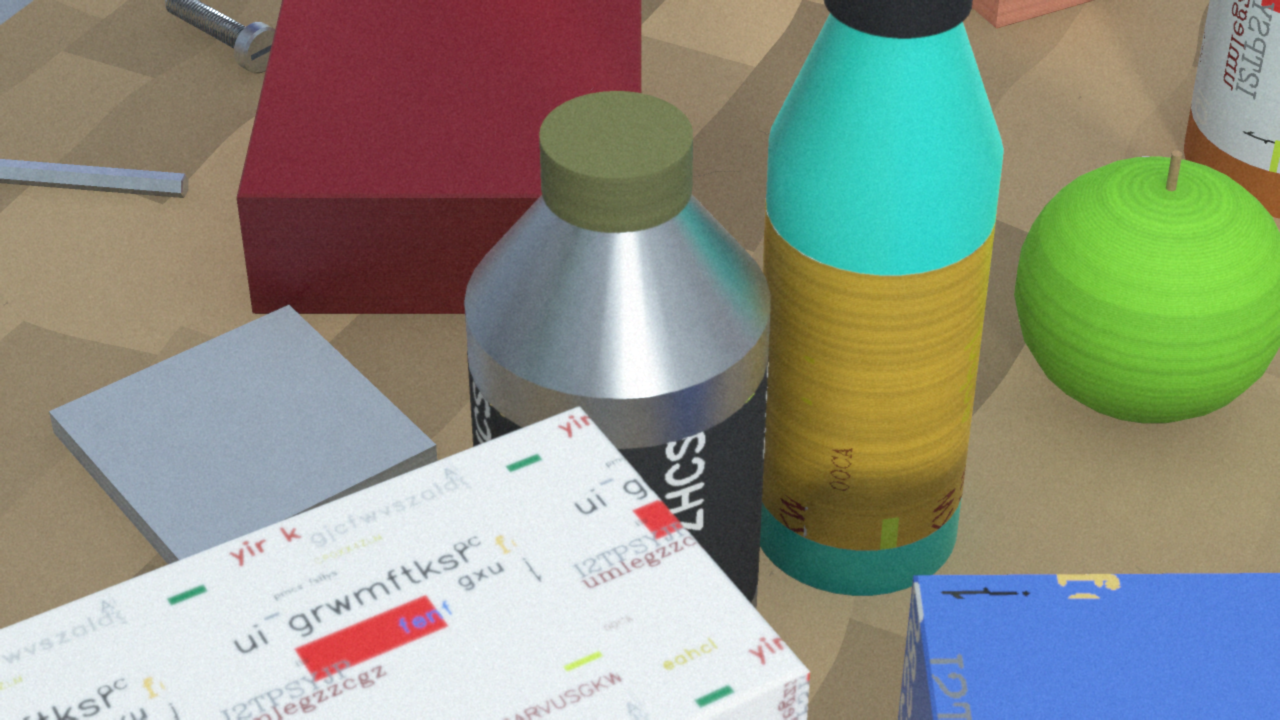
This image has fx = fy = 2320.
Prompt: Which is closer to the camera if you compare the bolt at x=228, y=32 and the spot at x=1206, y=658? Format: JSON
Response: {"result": "spot at x=1206, y=658"}

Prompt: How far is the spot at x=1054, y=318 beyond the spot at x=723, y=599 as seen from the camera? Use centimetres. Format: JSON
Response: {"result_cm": 23.9}

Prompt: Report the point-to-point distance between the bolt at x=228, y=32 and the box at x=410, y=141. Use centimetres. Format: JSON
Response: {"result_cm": 12.5}

